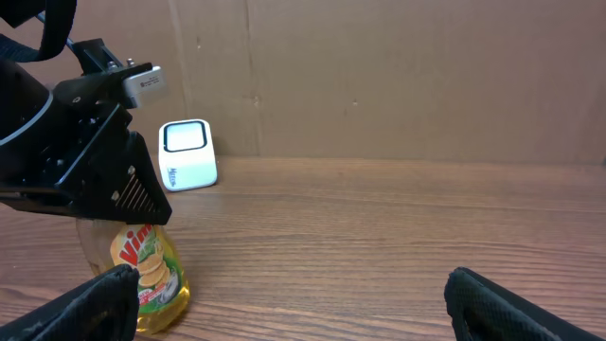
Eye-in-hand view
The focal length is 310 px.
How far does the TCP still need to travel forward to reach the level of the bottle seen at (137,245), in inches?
4.5 inches
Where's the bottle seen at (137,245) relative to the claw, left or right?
left
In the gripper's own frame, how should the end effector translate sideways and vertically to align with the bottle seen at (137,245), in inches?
left: 4.9 inches, down: 3.1 inches
